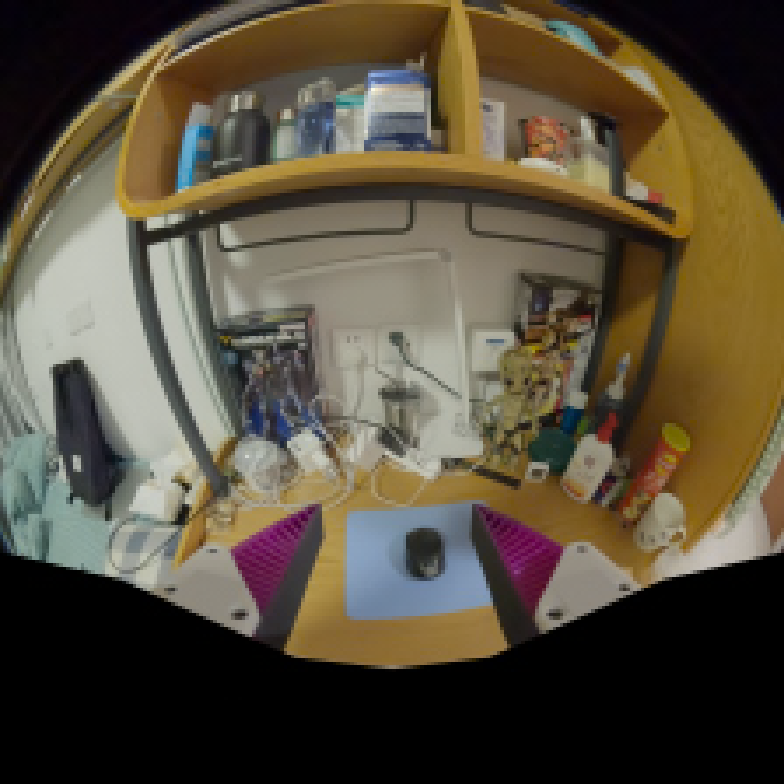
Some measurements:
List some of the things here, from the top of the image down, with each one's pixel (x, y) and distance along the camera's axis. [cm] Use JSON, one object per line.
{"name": "gold robot figurine", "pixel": [512, 407], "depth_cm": 59.6}
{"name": "white power strip", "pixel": [414, 460], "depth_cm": 59.1}
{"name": "black computer mouse", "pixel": [425, 551], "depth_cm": 40.9}
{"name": "blue mouse pad", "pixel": [379, 586], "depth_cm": 40.9}

